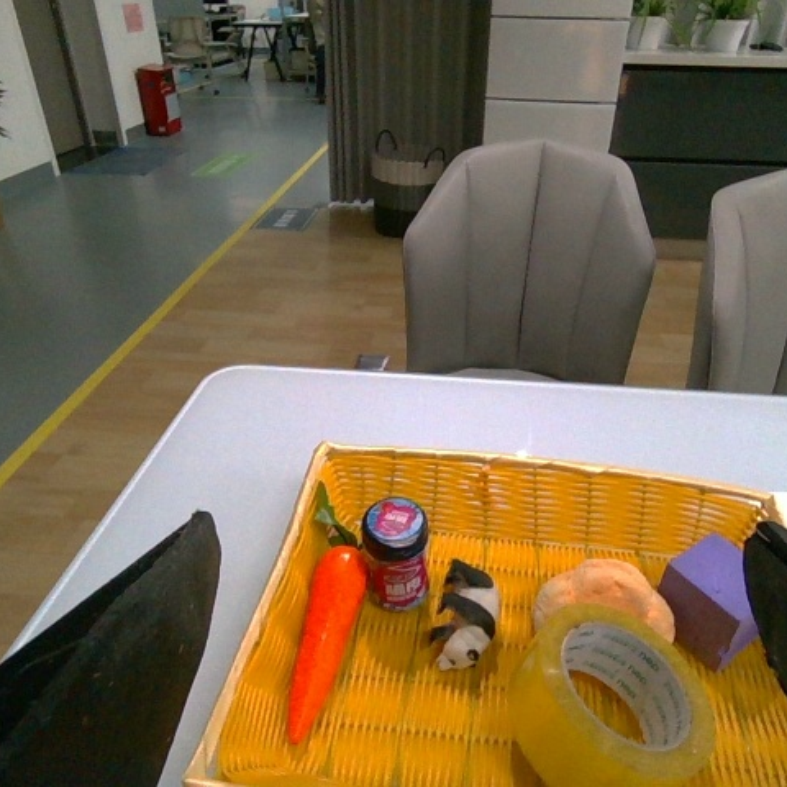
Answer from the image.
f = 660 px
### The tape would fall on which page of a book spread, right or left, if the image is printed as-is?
right

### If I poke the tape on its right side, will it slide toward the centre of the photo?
yes

